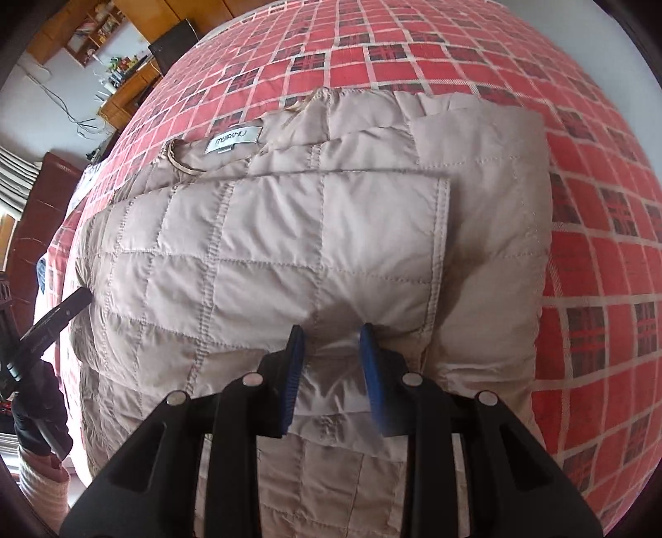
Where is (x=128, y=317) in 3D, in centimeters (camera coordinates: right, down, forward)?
(-14.6, 3.2, 13.6)

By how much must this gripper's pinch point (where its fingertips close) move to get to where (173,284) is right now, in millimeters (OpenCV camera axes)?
(-98, -28, 4)

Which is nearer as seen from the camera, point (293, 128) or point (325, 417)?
point (325, 417)

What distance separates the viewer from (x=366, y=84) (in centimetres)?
19.2

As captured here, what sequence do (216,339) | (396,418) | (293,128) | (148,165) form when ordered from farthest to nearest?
(148,165) > (293,128) > (216,339) > (396,418)

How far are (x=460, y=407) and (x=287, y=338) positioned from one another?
0.268 feet

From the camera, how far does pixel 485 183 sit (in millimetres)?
98

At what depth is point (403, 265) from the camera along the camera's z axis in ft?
0.35

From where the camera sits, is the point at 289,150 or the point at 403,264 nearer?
the point at 403,264

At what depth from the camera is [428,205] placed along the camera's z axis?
0.339ft

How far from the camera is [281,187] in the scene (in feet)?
0.43

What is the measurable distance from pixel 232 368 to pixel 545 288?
17.9cm

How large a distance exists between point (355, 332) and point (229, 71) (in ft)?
1.38

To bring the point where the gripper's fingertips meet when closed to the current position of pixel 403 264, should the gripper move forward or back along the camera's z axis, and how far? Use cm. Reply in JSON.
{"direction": "back", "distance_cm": 2.3}

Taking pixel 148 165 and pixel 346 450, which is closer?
pixel 346 450

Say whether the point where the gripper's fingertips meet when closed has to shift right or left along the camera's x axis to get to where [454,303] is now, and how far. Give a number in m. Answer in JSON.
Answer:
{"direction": "right", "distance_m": 0.052}

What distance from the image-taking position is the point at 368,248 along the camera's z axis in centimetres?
11.1

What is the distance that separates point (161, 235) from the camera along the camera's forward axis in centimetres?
14.1

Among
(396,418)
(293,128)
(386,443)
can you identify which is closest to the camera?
(396,418)

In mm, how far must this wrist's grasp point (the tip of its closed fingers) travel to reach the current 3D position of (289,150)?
114

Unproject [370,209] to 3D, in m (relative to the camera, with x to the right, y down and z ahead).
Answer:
(0.017, -0.028, 0.112)

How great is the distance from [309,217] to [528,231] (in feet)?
0.34

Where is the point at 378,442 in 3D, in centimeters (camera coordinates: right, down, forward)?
(2.2, 8.2, 10.1)

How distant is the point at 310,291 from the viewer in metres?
0.12

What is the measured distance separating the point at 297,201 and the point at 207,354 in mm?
96

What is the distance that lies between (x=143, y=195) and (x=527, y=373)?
27.8 centimetres

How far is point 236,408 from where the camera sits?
6.2 cm
